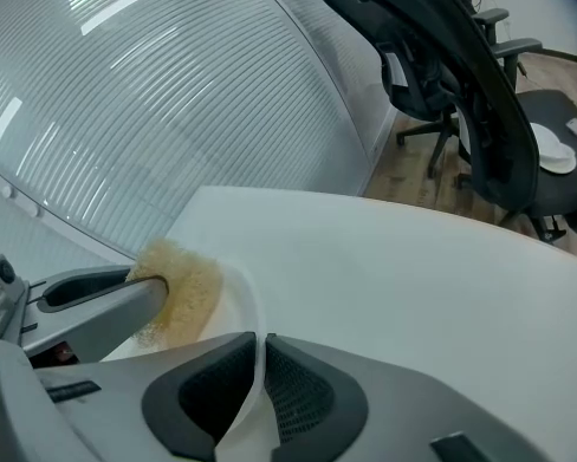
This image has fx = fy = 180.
- For this image, determine the depth of the tan scrubber at (179, 290). (in cm) Answer in JSON.
- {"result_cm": 11.2}
- Can you measure point (146, 218) to the tan scrubber at (179, 290)? (in cm) Answer in JSON.
- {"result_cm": 42.7}
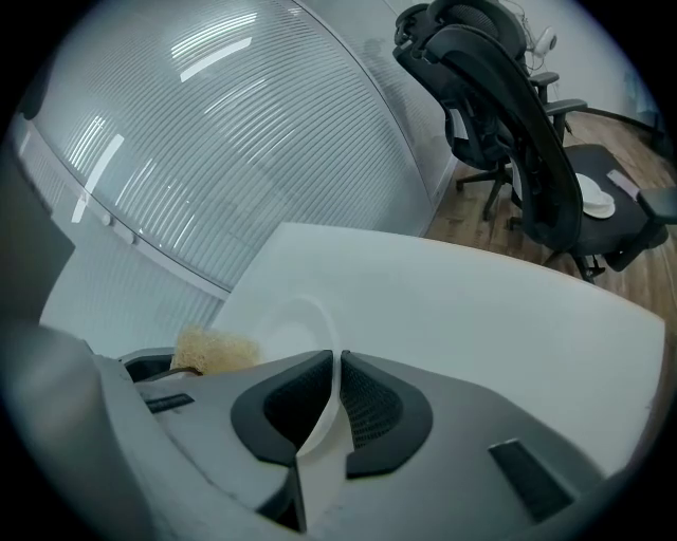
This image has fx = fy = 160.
- For this image, determine the depth of point (460, 156). (in cm) Answer in JSON.
- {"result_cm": 63.2}
- Can you measure point (206, 224) to point (355, 188)? (in cm) Answer in JSON.
- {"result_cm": 56.6}
